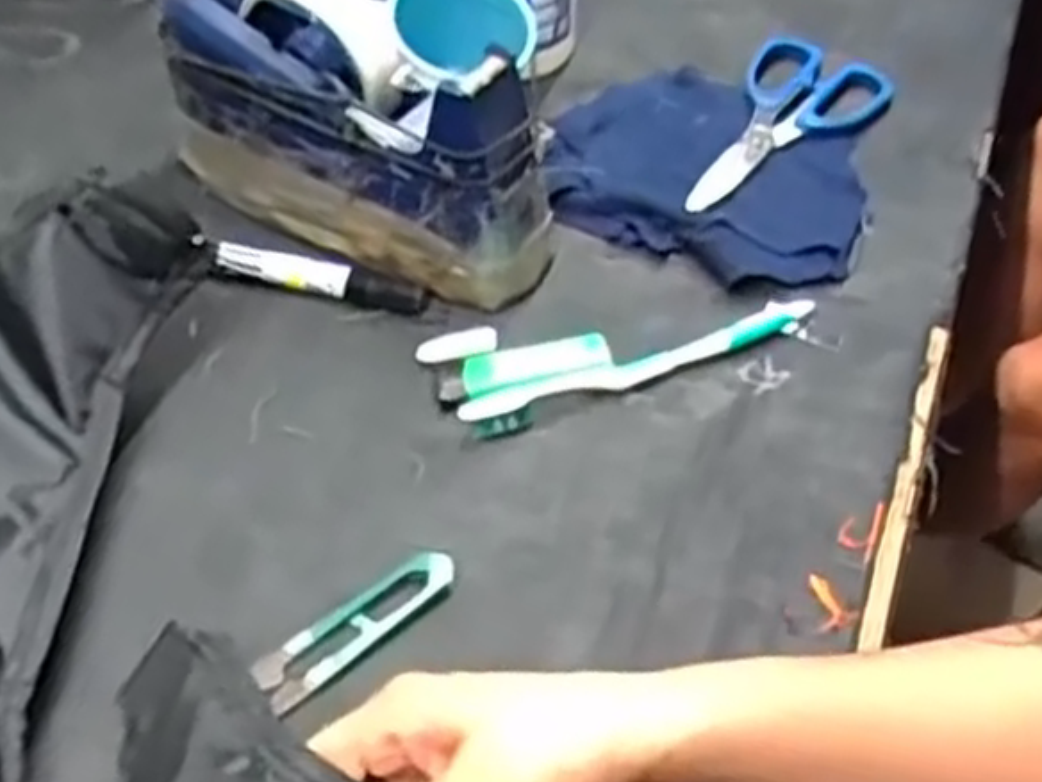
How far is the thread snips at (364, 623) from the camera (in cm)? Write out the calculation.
Edge pixels: (264, 691), (455, 563)
Real span across the line of sight: about 8.9 cm
Span in pixels = sqrt((455 - 264)^2 + (691 - 563)^2) = 230 px
Focal length: about 1240 px
Depth = focal length * real span / span in pixels = 1240 * 8.9 / 230 = 48.0 cm
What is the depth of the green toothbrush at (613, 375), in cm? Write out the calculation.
Edge pixels: (458, 419), (816, 308)
Real span across the line of sight: about 17.4 cm
Span in pixels = sqrt((816 - 458)^2 + (419 - 308)^2) = 375 px
Depth = focal length * real span / span in pixels = 1240 * 17.4 / 375 = 57.5 cm
